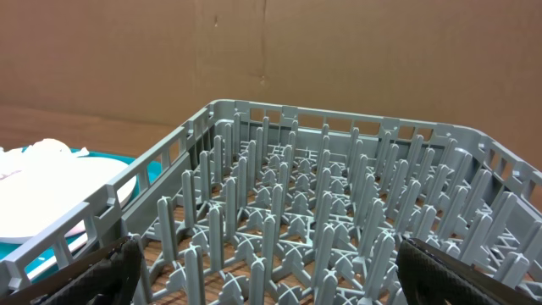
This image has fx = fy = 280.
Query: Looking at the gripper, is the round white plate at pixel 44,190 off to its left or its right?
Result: Left.
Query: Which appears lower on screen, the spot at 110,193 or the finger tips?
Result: The finger tips.
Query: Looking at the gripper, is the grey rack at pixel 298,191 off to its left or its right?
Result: Right.
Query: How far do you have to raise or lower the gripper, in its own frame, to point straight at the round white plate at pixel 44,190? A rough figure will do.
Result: Down by 14 centimeters.
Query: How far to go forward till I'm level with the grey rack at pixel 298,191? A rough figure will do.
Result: 29 centimeters.
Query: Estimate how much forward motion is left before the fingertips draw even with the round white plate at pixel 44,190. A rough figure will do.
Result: 26 centimeters.
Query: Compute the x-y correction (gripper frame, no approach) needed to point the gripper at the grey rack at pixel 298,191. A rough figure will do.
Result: Right by 4 centimeters; down by 16 centimeters.
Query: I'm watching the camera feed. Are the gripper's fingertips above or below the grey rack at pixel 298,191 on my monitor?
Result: Below.
